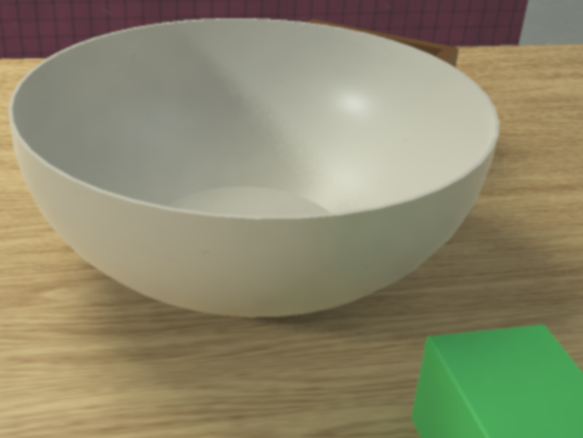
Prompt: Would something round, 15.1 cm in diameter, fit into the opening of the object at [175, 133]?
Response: yes

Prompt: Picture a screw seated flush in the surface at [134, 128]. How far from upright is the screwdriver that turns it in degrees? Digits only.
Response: 51

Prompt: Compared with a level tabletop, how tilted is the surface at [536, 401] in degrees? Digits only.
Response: 0

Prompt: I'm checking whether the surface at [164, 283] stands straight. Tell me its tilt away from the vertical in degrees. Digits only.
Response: 24

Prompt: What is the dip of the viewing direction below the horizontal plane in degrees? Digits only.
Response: 33

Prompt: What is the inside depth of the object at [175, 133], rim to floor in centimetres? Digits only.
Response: 8.6

